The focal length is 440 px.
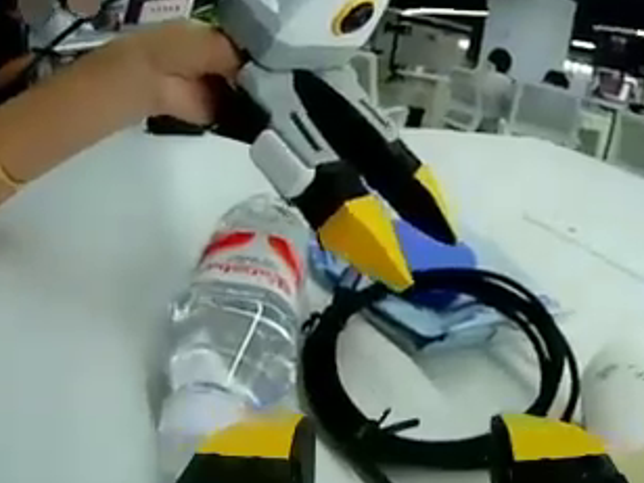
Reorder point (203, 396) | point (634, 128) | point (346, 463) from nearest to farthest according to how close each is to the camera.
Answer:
point (203, 396) → point (346, 463) → point (634, 128)

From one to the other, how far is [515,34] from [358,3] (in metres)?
4.909

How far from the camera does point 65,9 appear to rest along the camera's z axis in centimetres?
192.9

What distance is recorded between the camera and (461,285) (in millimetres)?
244

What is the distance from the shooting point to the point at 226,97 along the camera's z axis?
227 millimetres

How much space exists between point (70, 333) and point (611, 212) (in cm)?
64.5

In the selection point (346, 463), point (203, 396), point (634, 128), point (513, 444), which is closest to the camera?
point (513, 444)

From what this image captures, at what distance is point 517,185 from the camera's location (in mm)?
599

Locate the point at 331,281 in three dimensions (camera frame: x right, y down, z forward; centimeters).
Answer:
(0.6, 2.6, 28.9)

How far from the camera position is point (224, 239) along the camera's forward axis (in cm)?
20.4

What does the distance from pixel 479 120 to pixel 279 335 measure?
3.366 m

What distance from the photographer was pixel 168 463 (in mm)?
126

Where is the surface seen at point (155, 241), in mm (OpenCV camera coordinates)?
(-127, 1, 323)

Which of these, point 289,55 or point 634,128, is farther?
point 634,128

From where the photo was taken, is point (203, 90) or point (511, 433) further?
point (203, 90)

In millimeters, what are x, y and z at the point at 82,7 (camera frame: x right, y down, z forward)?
(-1401, -1265, 1974)

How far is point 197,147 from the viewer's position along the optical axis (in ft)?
1.978

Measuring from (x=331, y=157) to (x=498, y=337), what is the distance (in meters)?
0.145

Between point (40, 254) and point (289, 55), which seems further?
point (40, 254)

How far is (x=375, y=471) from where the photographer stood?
0.515ft

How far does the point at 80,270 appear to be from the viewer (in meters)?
0.268

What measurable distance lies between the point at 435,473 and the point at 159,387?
12.6cm

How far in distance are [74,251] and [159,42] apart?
168 mm
